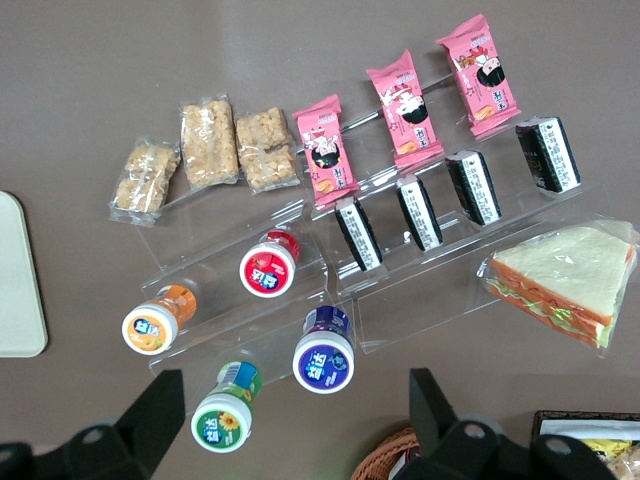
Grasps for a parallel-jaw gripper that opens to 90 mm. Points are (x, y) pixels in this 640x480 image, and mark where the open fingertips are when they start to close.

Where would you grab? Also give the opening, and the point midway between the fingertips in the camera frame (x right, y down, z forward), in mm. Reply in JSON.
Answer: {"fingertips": [[242, 244], [301, 282]], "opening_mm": 75, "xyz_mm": [-56, 25, 419]}

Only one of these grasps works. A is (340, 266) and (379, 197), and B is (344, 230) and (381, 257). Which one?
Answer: A

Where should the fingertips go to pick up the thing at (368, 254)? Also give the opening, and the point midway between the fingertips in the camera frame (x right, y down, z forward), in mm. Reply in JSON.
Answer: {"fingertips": [[337, 240], [379, 222]], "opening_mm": 51, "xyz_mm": [38, -10, 431]}

